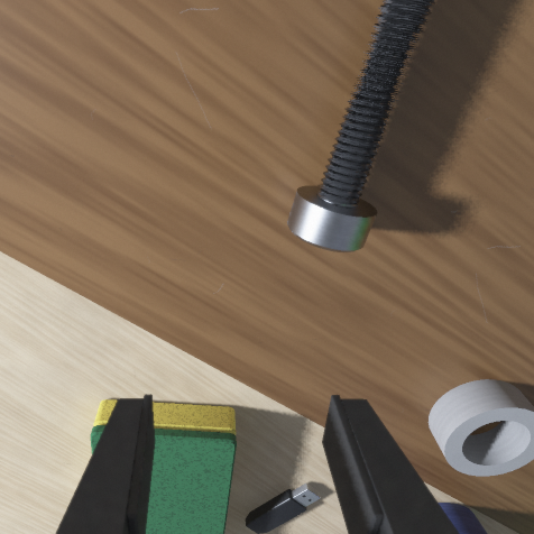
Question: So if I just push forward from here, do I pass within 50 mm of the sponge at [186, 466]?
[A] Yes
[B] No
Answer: B

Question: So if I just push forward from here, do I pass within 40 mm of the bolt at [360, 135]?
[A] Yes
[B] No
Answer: B

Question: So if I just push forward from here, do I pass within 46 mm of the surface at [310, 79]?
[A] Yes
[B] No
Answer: B

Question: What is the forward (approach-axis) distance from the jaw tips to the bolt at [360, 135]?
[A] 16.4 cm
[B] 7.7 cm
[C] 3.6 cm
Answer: B

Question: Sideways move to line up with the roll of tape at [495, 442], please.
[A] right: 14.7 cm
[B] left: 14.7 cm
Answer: A

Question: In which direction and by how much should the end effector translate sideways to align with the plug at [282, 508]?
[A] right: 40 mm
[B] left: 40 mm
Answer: A

